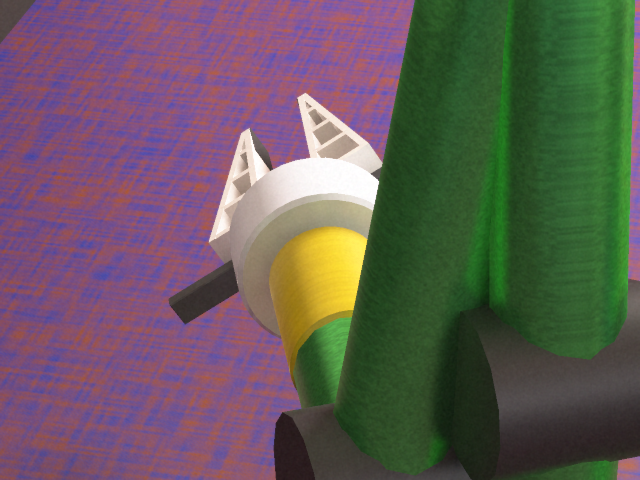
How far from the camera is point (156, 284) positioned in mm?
1069

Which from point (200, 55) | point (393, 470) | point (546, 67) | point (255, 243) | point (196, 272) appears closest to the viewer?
point (546, 67)

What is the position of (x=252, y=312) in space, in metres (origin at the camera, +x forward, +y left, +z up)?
(0.843, 0.026, -0.028)

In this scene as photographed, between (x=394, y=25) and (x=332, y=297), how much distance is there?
1.864 ft

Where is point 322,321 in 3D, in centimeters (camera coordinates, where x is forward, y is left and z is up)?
(77.1, -0.1, -2.8)

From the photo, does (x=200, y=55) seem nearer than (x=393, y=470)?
No

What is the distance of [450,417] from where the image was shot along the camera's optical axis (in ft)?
2.259

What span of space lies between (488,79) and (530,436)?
4.23 inches

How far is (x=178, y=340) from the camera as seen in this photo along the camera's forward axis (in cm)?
102.6

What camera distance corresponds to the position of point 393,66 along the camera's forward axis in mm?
1278

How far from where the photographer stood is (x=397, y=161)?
2.139 feet

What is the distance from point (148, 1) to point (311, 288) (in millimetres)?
598

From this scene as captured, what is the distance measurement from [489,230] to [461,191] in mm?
18

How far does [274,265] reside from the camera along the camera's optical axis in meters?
0.827

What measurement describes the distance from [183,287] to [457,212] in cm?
43.1

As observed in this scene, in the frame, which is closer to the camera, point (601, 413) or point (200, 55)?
point (601, 413)

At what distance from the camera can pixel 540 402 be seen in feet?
2.134

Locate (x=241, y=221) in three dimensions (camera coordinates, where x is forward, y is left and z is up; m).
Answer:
(0.844, 0.030, 0.007)

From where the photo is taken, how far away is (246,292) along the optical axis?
838mm

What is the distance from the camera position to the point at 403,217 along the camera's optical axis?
0.655 m

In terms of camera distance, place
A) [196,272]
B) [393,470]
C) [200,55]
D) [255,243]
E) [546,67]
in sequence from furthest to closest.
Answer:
[200,55]
[196,272]
[255,243]
[393,470]
[546,67]

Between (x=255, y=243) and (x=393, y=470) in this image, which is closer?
(x=393, y=470)

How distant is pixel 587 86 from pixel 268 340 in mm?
426
